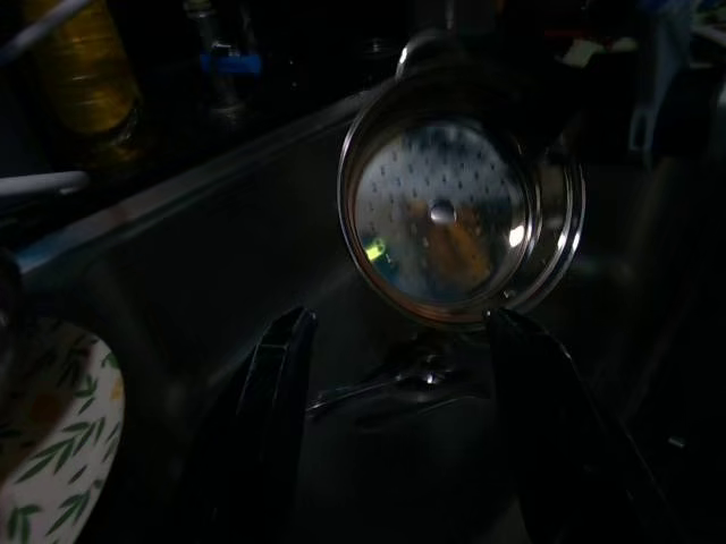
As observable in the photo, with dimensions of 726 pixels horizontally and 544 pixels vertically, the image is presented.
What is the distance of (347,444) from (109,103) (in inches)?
14.70

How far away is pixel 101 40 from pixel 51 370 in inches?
12.23

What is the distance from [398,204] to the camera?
12.32 inches

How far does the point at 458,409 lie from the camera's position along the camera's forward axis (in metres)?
0.445

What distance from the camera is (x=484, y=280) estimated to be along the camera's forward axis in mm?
325

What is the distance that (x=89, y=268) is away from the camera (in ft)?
1.159

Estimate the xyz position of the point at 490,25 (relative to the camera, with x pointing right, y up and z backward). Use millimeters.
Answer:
(176, 347, -655)

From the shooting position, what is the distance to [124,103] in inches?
16.44

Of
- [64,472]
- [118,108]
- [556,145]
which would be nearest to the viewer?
[64,472]

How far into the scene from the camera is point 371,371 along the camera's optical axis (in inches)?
19.11

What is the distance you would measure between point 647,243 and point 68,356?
0.524 meters

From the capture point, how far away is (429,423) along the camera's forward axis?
43.6 centimetres

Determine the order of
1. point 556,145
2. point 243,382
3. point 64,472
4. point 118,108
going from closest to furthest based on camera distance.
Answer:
1. point 243,382
2. point 64,472
3. point 556,145
4. point 118,108

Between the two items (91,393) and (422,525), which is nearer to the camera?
(91,393)

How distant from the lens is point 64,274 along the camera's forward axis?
0.341m

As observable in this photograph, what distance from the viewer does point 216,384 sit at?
451 mm

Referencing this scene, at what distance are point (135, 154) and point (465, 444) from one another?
1.318ft

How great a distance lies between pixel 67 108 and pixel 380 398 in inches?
15.09

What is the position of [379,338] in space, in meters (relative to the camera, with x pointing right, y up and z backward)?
(0.014, -0.077, -0.517)

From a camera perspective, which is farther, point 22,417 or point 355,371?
point 355,371

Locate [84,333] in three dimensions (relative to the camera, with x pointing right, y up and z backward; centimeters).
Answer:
(-13.3, -3.0, -21.7)

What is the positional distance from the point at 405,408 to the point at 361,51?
44.8cm

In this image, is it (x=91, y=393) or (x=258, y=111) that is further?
(x=258, y=111)
